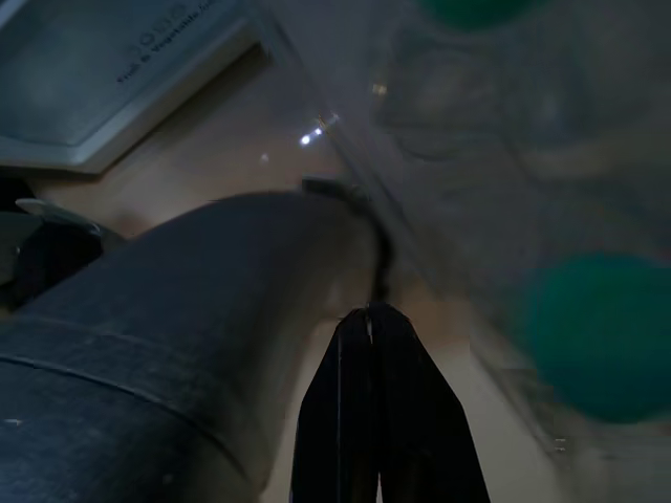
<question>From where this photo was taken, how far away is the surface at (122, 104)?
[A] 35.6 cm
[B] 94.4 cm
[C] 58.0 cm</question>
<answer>[C] 58.0 cm</answer>
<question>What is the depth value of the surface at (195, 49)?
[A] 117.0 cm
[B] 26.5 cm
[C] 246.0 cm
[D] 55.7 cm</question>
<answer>[D] 55.7 cm</answer>
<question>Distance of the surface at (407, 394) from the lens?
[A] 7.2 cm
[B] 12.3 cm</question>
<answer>[A] 7.2 cm</answer>
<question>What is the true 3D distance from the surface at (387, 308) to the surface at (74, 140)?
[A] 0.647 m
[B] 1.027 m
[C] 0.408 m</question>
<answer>[A] 0.647 m</answer>
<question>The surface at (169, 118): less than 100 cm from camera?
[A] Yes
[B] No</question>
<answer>[A] Yes</answer>
